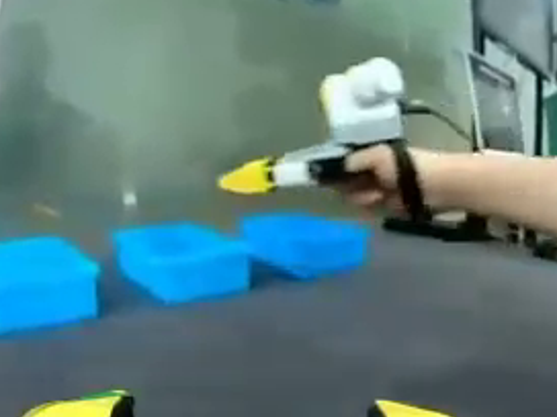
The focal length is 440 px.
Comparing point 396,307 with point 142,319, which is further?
point 396,307

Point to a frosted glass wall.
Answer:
(162, 13)

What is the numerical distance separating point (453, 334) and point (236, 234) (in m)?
0.54

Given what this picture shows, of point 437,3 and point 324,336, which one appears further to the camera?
point 437,3

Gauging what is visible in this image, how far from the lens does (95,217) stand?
66.2 cm

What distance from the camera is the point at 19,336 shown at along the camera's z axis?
32.6 cm

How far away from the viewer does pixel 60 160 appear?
610mm

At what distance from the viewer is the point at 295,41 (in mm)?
878

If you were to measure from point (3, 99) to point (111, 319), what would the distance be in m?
0.39

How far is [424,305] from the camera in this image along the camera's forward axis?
46.0 cm

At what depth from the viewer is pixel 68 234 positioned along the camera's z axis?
0.64 m

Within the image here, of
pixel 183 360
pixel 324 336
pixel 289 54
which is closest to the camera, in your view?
pixel 183 360

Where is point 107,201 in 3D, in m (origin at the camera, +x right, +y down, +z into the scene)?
(-0.279, -0.013, 0.673)

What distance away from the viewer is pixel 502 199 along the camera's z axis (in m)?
0.35

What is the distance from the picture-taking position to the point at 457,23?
1.33 metres

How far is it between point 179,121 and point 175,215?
16.7 cm

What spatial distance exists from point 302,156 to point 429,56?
1.02 m

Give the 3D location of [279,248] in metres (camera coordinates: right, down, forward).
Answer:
(0.001, 0.054, 0.587)
